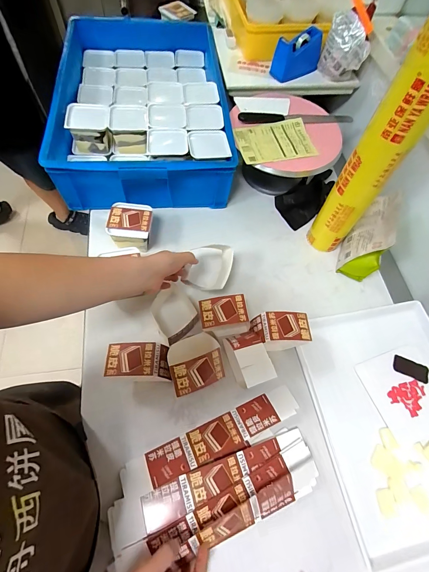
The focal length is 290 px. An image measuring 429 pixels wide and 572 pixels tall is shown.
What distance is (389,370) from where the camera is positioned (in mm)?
621

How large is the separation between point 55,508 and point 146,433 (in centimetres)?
24.6

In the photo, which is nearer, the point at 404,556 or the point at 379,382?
the point at 404,556

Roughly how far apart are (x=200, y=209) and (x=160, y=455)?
0.586 metres

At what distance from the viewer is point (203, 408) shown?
571mm

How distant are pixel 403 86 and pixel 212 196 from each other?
1.470 ft

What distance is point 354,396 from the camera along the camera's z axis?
1.947 ft

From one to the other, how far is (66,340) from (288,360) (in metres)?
1.136

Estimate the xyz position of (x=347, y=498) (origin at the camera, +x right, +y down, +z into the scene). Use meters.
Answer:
(0.237, 0.378, 0.517)

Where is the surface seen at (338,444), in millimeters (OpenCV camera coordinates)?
(236, 303, 554)

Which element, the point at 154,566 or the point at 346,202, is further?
the point at 346,202

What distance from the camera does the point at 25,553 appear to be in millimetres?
262

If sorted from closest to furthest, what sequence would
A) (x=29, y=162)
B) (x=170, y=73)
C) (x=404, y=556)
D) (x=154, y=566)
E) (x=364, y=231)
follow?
(x=154, y=566)
(x=404, y=556)
(x=364, y=231)
(x=170, y=73)
(x=29, y=162)

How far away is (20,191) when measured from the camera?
1592mm

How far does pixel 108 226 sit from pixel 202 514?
1.901 ft

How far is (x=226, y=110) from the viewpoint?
75.2 cm

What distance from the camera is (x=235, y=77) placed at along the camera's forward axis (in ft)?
2.772

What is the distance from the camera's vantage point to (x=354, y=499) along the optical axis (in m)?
0.514

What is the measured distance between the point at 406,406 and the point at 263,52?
98.8 centimetres

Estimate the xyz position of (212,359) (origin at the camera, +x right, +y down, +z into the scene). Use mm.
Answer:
(-4, 127, 500)

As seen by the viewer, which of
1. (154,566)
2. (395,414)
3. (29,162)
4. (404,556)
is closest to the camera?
(154,566)

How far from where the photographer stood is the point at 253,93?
814mm
